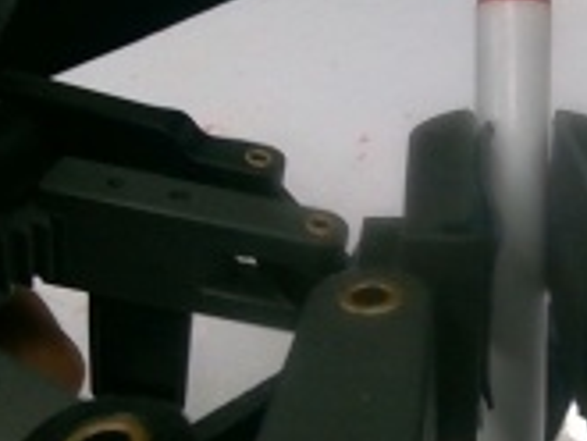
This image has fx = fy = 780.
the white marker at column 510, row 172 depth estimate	9 cm
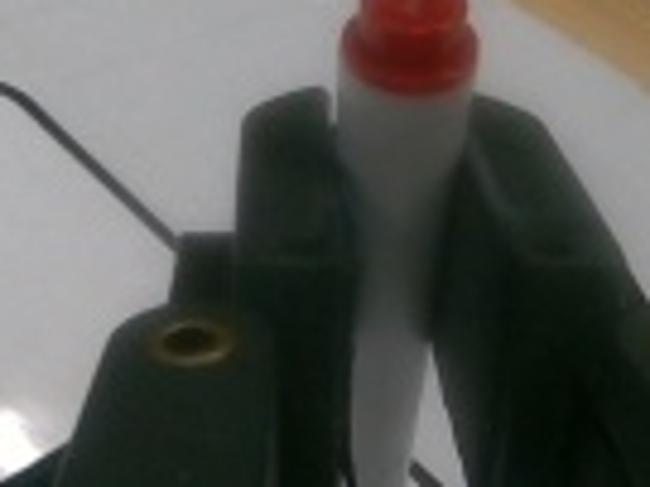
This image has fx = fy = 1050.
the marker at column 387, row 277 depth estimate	10 cm
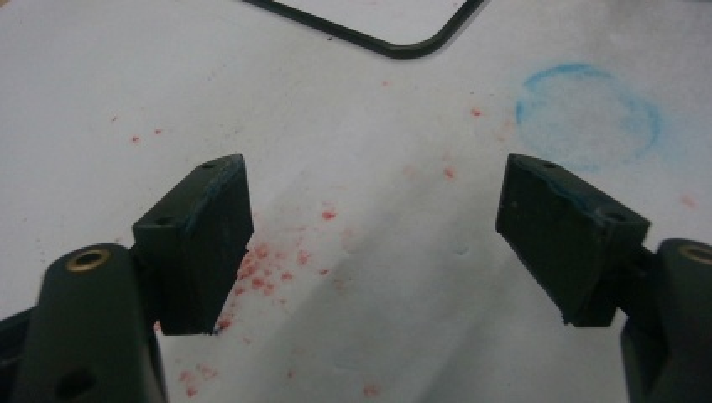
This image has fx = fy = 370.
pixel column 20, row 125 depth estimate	20 cm
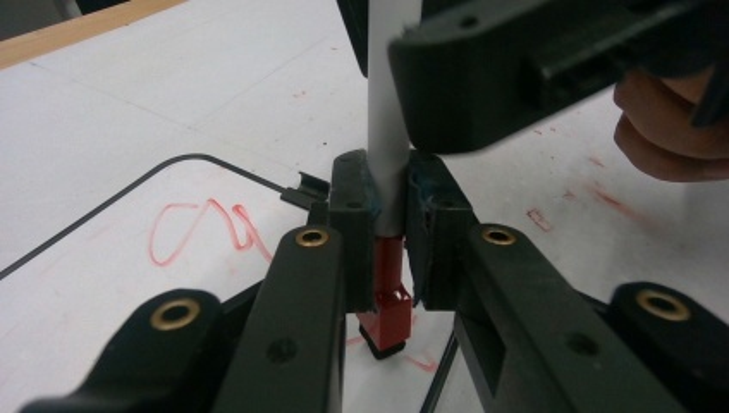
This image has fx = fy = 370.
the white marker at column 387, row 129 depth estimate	8 cm
